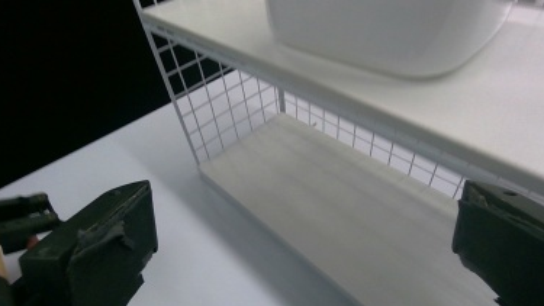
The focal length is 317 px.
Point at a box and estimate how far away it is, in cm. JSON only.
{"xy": [390, 34], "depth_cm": 13.6}
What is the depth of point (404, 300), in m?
0.259
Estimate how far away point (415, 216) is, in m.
0.314
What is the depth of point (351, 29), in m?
0.148
